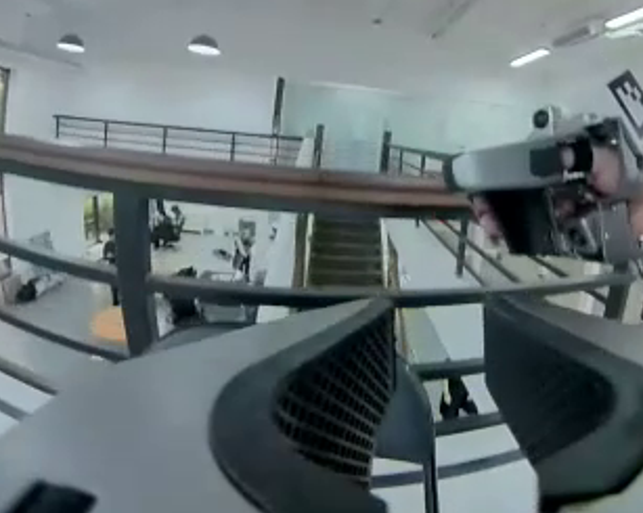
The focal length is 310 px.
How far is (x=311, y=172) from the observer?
535 millimetres

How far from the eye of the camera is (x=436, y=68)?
5.76 meters

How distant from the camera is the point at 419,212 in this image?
54.4 centimetres

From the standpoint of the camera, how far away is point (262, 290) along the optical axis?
2.053ft

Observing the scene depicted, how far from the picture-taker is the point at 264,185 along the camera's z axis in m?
0.54

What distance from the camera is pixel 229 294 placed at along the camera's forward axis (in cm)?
62.4

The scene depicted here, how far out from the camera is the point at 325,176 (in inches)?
20.98

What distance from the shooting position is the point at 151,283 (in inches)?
24.79
